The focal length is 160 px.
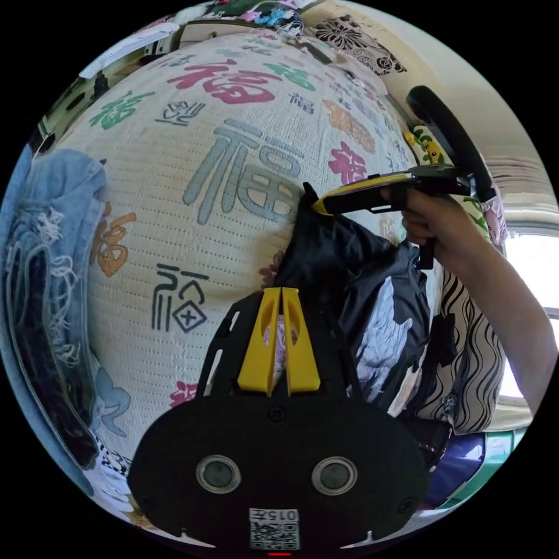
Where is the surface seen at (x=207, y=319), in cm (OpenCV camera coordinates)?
(-8.5, 3.9, 17.4)

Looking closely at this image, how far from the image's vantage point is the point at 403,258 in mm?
323

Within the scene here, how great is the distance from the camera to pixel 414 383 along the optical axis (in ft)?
1.959

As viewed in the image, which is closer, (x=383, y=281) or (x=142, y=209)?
(x=142, y=209)

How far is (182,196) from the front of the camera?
152 millimetres

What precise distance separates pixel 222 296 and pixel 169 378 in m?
0.126

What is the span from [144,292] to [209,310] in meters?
0.078

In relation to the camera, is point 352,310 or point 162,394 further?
point 352,310

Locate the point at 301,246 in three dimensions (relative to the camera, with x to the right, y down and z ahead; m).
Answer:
(0.028, -0.054, 0.223)

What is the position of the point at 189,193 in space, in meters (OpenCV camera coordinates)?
(-0.108, -0.108, 0.156)

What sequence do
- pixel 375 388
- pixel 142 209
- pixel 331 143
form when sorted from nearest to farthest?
pixel 142 209, pixel 331 143, pixel 375 388

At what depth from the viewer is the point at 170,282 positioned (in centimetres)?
15.3

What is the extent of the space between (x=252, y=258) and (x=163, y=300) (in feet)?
0.378

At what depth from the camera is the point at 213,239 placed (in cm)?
17.4

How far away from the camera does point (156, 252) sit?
144 millimetres

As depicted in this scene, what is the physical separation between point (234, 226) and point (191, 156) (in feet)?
0.384

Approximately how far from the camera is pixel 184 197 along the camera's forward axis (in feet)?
0.504

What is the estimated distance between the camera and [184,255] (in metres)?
0.159

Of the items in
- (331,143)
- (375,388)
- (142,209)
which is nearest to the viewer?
(142,209)

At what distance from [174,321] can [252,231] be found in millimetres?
140

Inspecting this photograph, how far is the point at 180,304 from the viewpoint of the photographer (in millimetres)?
159

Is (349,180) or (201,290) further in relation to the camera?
(349,180)

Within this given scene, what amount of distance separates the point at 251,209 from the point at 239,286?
0.098 metres
